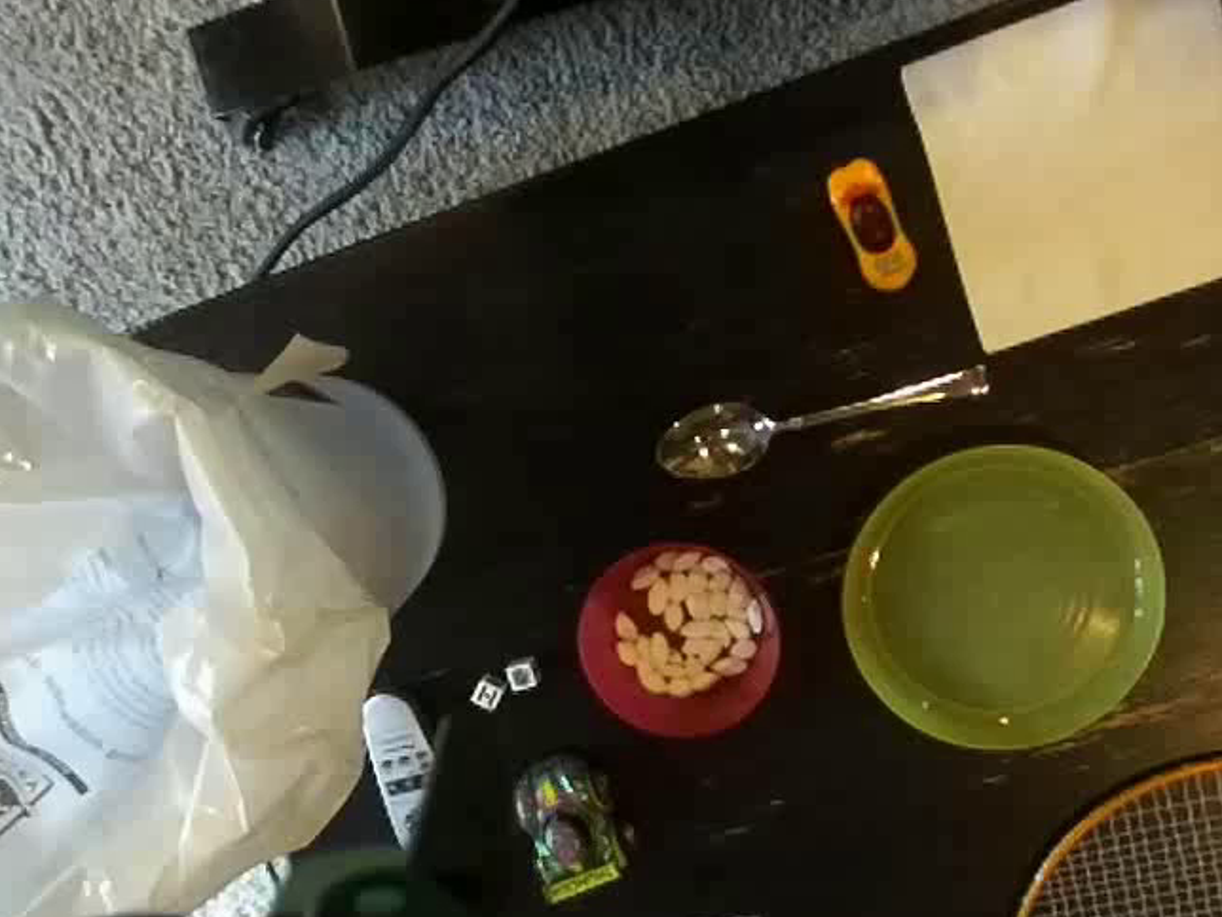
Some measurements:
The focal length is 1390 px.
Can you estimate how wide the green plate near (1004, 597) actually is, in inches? My estimate is 7 in.
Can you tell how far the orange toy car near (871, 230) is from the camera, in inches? Roughly 31 in.
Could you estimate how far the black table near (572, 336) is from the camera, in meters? Roughly 0.83 m.
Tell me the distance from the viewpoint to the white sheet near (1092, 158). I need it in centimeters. Maybe 77 cm.
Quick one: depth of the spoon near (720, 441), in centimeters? 83 cm.
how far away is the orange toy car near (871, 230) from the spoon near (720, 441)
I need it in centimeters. It's about 15 cm.
